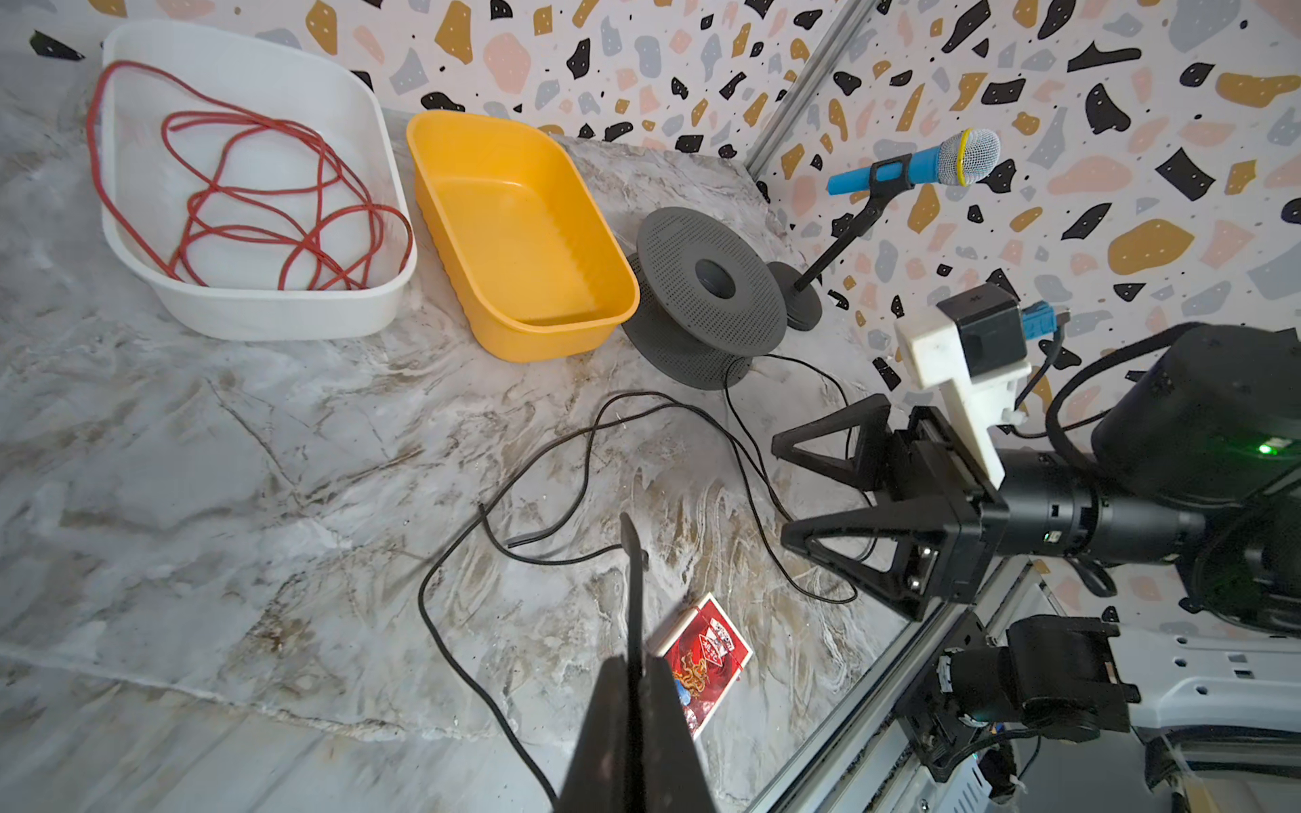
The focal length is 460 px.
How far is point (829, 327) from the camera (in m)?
0.716
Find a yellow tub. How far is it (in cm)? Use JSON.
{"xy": [544, 283], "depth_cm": 47.7}
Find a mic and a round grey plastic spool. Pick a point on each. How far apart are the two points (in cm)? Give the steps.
Mic: pixel (959, 162), depth ≈ 48.1 cm
Round grey plastic spool: pixel (707, 320), depth ≈ 47.1 cm
Offset across the image ≈ 31.0 cm
Depth offset = 48.1 - 47.1 = 1.0 cm
Total distance = √(offset across the image² + depth offset²) = √(31.0² + 1.0²) = 31.0 cm
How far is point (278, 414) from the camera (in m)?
0.316
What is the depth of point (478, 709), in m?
0.295
